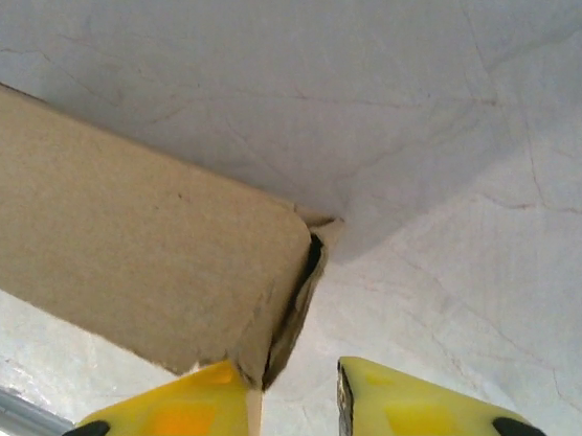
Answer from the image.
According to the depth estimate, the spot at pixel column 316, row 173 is 22.6 cm from the camera.
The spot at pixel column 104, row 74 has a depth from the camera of 24.4 cm.
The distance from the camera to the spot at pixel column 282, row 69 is 22.2 cm.
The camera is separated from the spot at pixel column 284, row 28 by 21.9 cm.
